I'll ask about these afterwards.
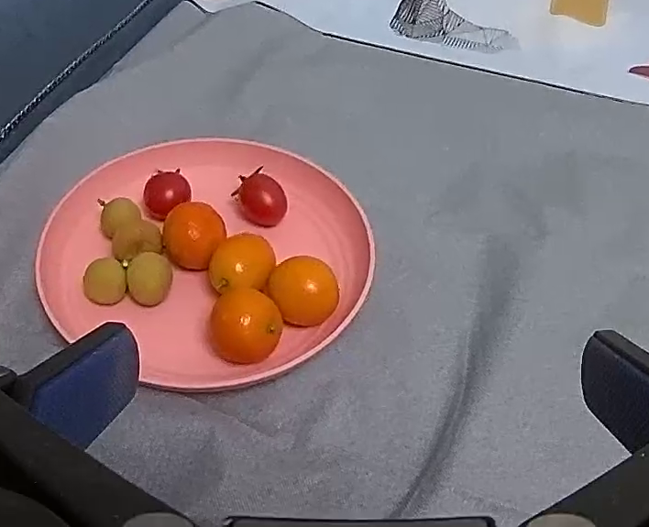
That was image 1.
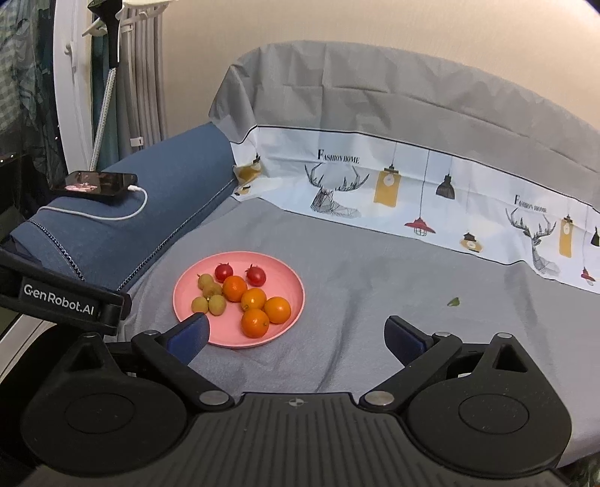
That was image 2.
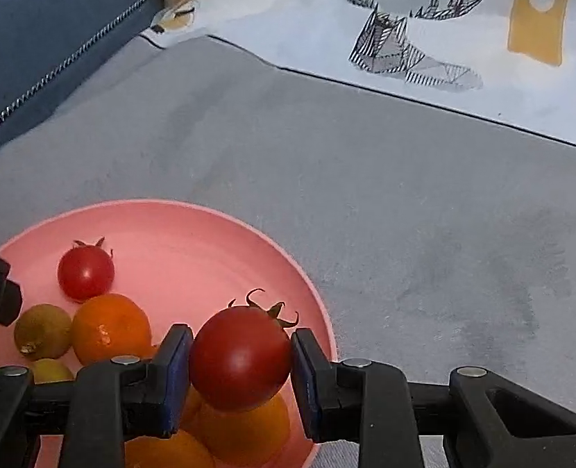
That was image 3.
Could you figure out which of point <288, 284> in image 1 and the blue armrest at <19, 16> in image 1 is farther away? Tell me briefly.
The blue armrest at <19, 16> in image 1, I'd say.

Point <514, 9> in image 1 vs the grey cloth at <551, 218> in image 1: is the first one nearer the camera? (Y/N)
N.

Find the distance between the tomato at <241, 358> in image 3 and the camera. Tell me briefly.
Close to 12.9 centimeters.

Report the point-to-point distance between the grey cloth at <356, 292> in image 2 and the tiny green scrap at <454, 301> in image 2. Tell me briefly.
Looks like 18.8 centimeters.

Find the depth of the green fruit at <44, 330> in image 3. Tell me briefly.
Approximately 23.0 centimeters.

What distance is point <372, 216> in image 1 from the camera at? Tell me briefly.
Somewhere near 46.0 centimeters.

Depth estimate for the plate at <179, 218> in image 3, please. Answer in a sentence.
The plate at <179, 218> in image 3 sits about 29.1 centimeters away.

